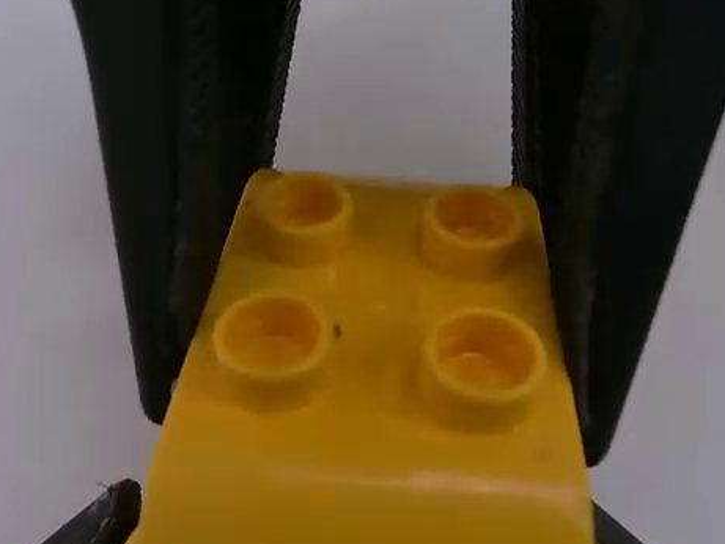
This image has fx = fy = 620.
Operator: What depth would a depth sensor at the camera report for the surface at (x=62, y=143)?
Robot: about 6.4in
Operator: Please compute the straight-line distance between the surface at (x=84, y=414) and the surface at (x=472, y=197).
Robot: about 3.4in
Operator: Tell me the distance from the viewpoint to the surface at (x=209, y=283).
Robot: about 2.5in
